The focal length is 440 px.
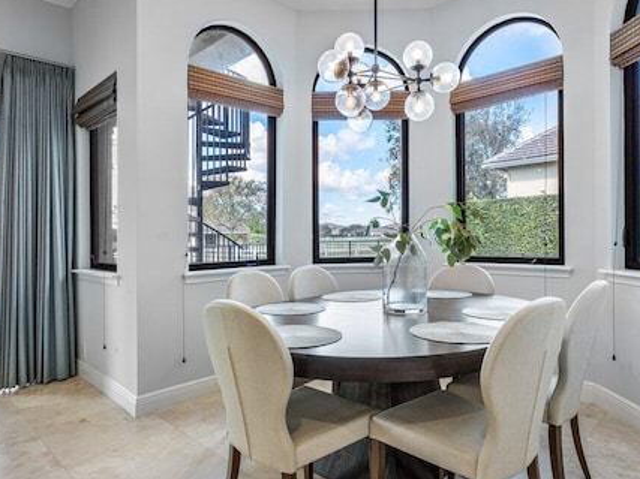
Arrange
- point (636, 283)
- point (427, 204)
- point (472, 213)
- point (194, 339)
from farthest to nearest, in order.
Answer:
1. point (427, 204)
2. point (194, 339)
3. point (636, 283)
4. point (472, 213)

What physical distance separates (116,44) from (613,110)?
10.8 ft

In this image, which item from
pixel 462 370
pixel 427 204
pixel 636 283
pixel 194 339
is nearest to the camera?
pixel 462 370

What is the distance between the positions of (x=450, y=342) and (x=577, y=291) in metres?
1.84

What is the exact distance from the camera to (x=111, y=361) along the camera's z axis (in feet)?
10.1

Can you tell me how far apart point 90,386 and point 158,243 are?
1.32m

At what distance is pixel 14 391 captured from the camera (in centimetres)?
317

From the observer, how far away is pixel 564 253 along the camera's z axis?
10.1ft

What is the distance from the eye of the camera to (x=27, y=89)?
328 cm

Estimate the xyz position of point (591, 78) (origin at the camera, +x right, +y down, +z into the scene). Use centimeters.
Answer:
(179, -106, 290)

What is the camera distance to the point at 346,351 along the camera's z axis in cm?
155

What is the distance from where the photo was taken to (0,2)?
3.21 metres

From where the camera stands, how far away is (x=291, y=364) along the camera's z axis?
1389 mm

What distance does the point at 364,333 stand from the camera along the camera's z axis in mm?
1794

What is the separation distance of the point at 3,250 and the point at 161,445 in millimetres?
1945

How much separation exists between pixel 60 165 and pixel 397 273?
282cm

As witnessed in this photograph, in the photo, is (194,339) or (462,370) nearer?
(462,370)

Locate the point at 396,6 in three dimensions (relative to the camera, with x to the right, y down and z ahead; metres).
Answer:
(0.65, -1.99, 3.72)

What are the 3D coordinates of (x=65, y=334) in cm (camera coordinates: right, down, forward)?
(-201, 75, 343)

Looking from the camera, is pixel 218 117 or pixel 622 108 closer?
pixel 622 108

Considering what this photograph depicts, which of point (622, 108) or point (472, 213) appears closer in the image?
point (472, 213)

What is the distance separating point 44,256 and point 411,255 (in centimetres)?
282

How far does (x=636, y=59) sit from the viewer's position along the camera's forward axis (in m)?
2.61
